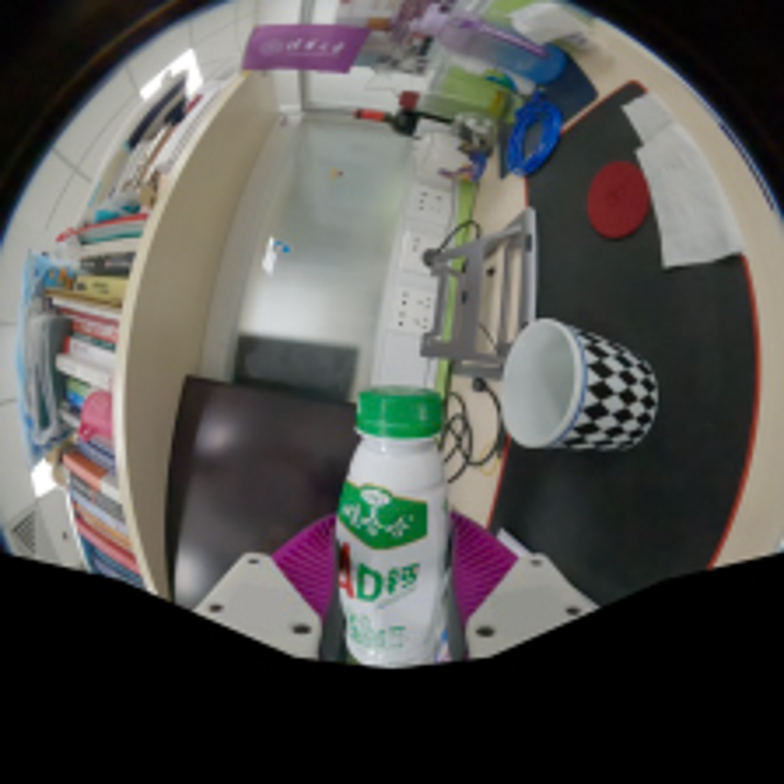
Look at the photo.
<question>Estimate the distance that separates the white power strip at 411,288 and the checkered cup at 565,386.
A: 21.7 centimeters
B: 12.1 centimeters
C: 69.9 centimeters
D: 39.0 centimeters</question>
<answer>D</answer>
